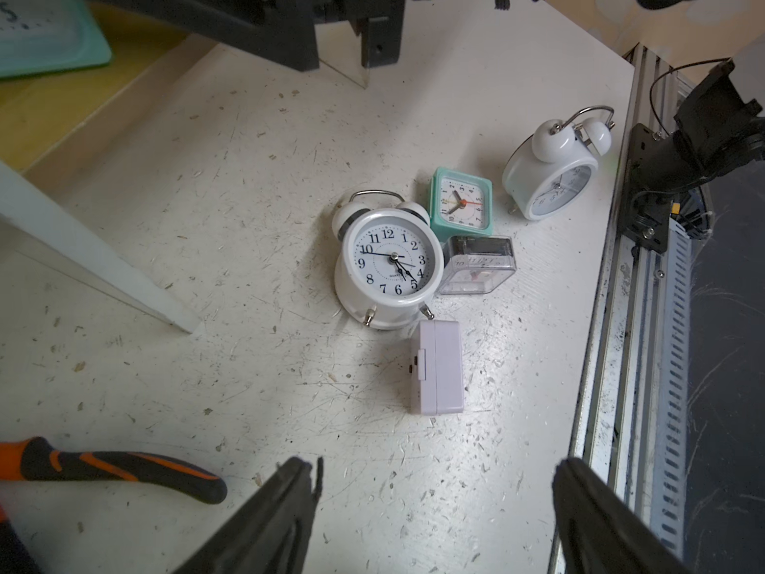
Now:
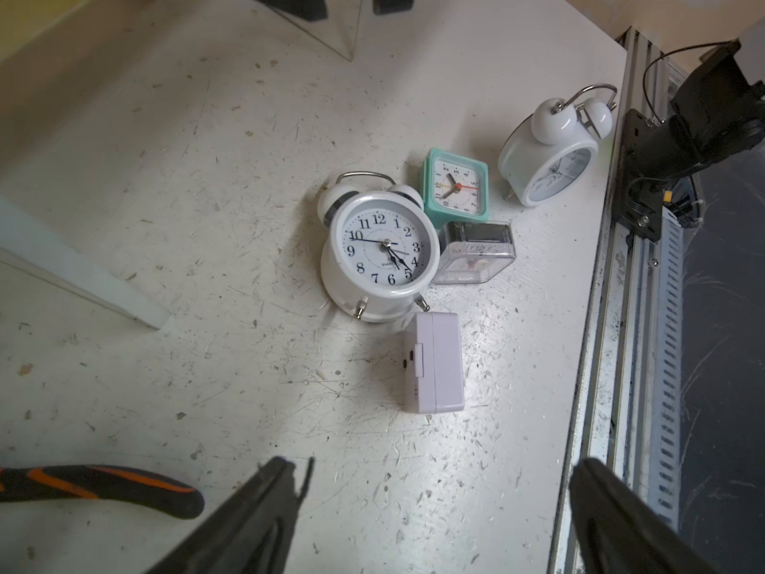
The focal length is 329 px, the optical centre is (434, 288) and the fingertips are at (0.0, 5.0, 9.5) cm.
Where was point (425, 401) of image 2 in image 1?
[427, 403]
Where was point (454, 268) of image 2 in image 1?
[458, 279]
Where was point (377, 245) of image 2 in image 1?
[386, 258]
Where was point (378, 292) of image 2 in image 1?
[386, 301]
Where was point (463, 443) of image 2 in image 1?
[466, 446]
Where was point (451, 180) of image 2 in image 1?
[457, 197]
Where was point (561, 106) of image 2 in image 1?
[559, 126]
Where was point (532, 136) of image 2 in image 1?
[533, 154]
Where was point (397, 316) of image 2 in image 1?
[404, 324]
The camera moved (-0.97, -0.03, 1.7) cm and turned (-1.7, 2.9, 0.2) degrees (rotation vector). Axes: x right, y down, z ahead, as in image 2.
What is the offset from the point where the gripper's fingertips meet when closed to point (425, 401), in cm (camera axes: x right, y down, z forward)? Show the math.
Match in image 1: (427, 403)
Lens distortion: small
Corrected for the turn = (427, 403) rotated by (1.7, -2.9, -0.2) degrees = (411, 392)
Shift in x = 411 − 425 = -14 px
Pixels from centre = 411 − 434 = -23 px
Depth = (focal length × move right − pixels from centre × move ahead) / shift = (329 × (-0.97) − (-23) × 1.7) / (-14) = (-319.13 − (-39.1)) / (-14) = -280.03 / (-14) = 20.0 cm
Right of the camera ≈ -0.5 cm
Down from the camera ≈ 6.4 cm
From the fingertips = (right, down, depth) − fingertips = (-0.5, 6.4, 20.0) − (0.0, 5.0, 9.5) = (-0.5, 1.4, 10.5) cm
Would the fingertips close on that exact spot? no
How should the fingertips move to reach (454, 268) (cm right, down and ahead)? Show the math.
Match in image 1: (458, 279)
Lens distortion: small
Corrected for the turn = (458, 279) rotated by (1.7, -2.9, -0.2) degrees = (441, 269)
Shift in x = 441 − 454 = -13 px
Pixels from centre = 441 − 434 = 7 px
Depth = (focal length × move right − pixels from centre × move ahead) / shift = (329 × (-0.97) − 7 × 1.7) / (-13) = (-319.13 − 11.9) / (-13) = -331.03 / (-13) = 25.5 cm
Right of the camera = (x − centre x) × depth / focal length = (454 − 434) × 25.5 / 329 = 1.6 cm
Down from the camera = (y − centre y) × depth / focal length = (268 − 288) × 25.5 / 329 = -1.6 cm
From the fingertips = (right, down, depth) − fingertips = (1.6, -1.6, 25.5) − (0.0, 5.0, 9.5) = (1.6, -6.6, 16.0) cm
Would the fingertips close on that exact spot? no
